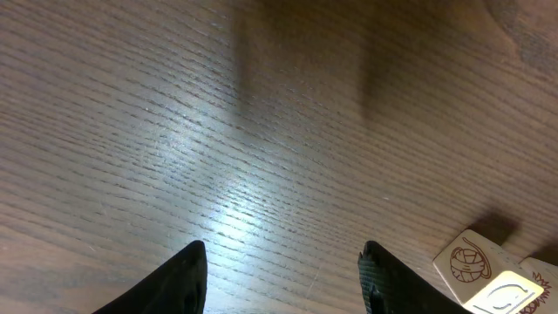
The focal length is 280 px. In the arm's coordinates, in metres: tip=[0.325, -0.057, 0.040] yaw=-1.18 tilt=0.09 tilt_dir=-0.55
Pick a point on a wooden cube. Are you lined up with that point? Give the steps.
Wooden cube: at (493, 287)
Going straight down, the gripper lands at: (272, 184)
Error right in the image ≈ 0.105 m
Error up in the image ≈ -0.043 m
Image right, in the arm's axes = (cos(yaw), sin(yaw)) = (cos(-1.18), sin(-1.18)) = (0.381, -0.925)
Image up, in the arm's axes = (-sin(yaw), cos(yaw)) = (0.925, 0.381)
Move = error right × image right + error up × image up = 0.105 × (0.381, -0.925) + (-0.043) × (0.925, 0.381) = (0.000, -0.114) m
Target = tip + move = (0.325, -0.057) + (0.000, -0.114) = (0.325, -0.171) m
Length of the move = √(0.000² + (-0.114)²) = 0.114 m
Lined up (within 0.02 m)? 0.114 ≥ 0.02, so no
